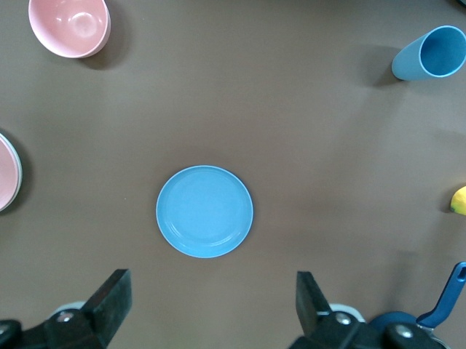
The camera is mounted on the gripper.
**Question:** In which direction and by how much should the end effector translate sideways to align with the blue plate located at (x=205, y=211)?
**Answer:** 47 millimetres left

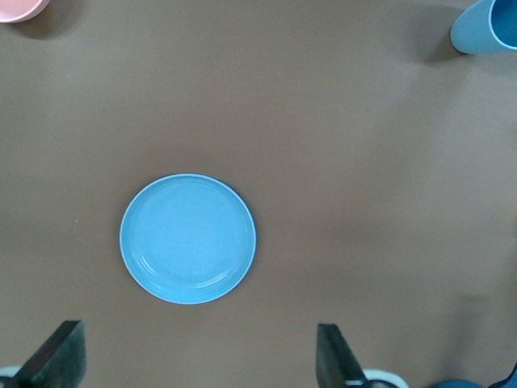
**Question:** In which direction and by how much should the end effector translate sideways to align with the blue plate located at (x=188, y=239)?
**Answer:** 49 millimetres left

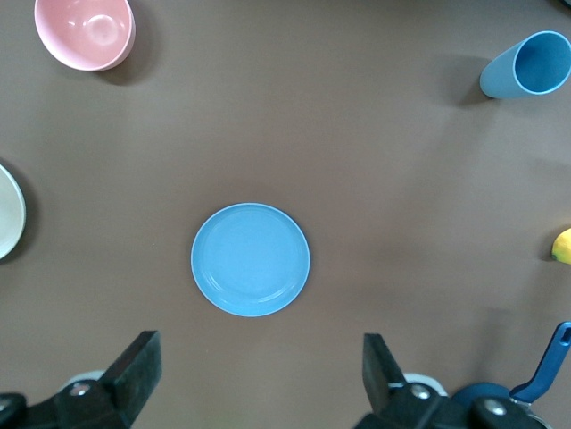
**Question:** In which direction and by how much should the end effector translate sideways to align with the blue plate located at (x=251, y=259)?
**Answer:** 49 millimetres left

